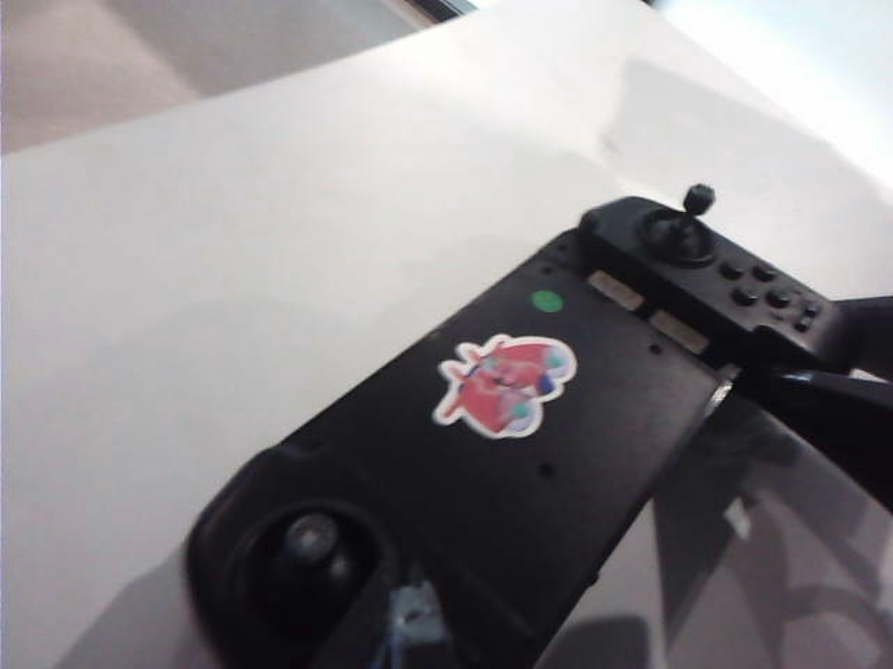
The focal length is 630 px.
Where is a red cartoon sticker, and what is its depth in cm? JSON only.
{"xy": [504, 386], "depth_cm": 18.7}
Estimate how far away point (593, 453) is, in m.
0.182
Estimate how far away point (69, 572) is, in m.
0.153
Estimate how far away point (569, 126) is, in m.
0.328
